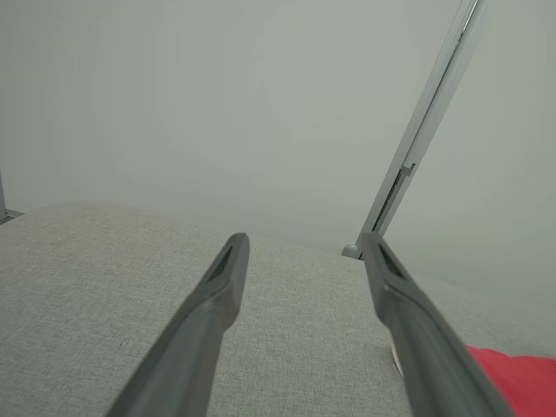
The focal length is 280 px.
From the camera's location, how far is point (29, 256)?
0.962 ft

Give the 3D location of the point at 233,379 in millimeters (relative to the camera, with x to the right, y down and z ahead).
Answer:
(-34, 129, 209)

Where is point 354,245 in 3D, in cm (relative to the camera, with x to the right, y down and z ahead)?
(21.4, 10.5, 76.5)

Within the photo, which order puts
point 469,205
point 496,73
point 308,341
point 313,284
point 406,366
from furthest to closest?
1. point 469,205
2. point 496,73
3. point 313,284
4. point 308,341
5. point 406,366

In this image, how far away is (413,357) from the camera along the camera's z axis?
2.35 inches

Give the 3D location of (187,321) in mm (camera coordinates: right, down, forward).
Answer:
(-22, 28, 70)

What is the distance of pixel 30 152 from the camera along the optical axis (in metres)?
0.741

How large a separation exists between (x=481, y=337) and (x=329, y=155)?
0.491 meters

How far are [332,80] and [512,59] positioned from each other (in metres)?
0.411

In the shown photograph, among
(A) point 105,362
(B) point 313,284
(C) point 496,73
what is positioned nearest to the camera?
(A) point 105,362

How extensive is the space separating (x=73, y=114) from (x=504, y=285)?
126.6 cm

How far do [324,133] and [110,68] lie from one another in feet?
1.608

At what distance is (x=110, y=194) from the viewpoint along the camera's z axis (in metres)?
0.767

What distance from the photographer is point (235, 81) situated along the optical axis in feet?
2.128

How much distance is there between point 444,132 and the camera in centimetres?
64.6

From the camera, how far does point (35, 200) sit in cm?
79.1

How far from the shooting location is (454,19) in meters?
0.567

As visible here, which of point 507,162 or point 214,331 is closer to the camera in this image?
point 214,331

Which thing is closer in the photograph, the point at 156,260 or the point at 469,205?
the point at 156,260

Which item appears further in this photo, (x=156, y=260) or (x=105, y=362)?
(x=156, y=260)

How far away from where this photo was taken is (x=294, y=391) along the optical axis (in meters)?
0.209

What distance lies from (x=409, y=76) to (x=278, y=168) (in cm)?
37.0

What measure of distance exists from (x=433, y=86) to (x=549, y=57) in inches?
10.78
